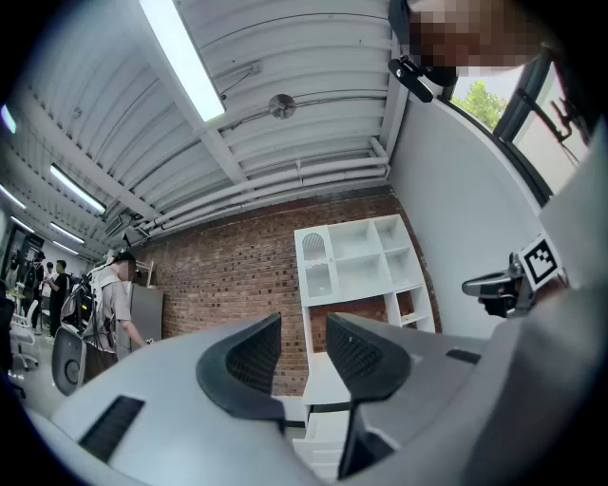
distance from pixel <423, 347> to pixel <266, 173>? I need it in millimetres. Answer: about 2142 mm
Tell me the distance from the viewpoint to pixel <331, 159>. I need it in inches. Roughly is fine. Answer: about 70 in
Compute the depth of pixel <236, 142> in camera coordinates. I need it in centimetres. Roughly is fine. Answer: about 139 cm
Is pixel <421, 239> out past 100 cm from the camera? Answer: yes
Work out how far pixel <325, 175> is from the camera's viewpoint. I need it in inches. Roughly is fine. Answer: about 62 in
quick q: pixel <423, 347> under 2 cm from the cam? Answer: no
